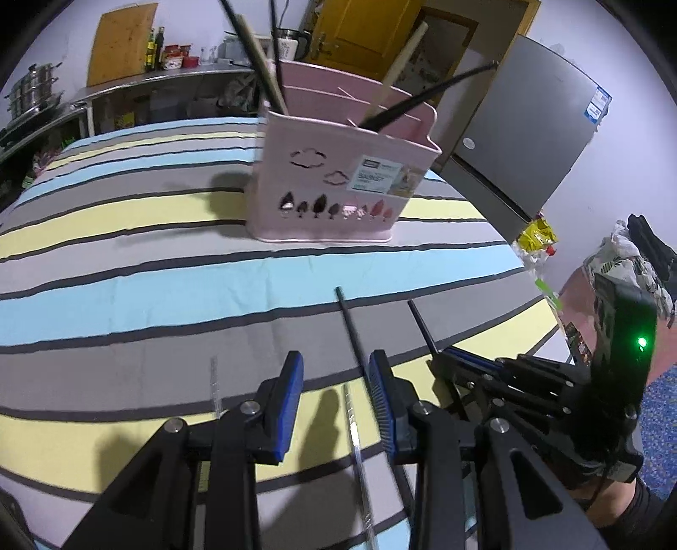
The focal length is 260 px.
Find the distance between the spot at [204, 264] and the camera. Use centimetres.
17.5 centimetres
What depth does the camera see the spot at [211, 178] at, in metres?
0.239 metres
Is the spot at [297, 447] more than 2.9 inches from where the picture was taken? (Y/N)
Y
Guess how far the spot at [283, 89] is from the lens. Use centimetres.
14.5 centimetres
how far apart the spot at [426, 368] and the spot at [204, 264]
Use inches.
7.2 inches
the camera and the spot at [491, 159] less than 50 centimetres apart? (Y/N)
N
